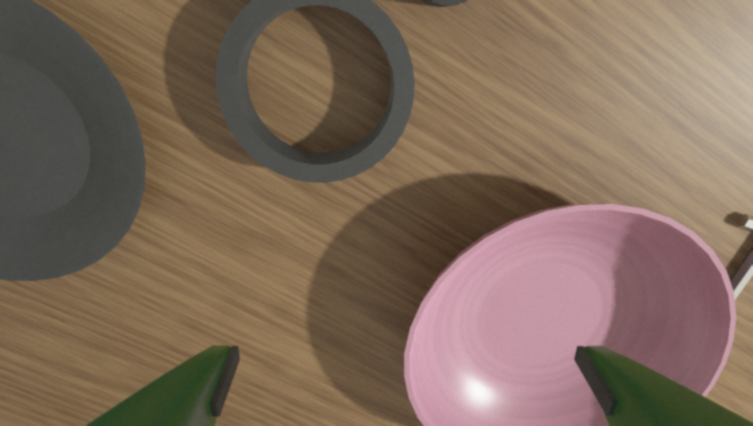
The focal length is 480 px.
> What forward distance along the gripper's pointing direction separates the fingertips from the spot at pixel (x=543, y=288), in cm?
about 16.9 cm
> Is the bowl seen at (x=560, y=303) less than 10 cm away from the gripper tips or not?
no
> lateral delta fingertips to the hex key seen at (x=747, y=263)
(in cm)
right: 23.0 cm
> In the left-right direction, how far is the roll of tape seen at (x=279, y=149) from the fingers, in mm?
left: 55 mm
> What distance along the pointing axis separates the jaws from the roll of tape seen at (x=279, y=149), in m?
about 0.154 m
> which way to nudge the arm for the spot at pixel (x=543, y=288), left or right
right
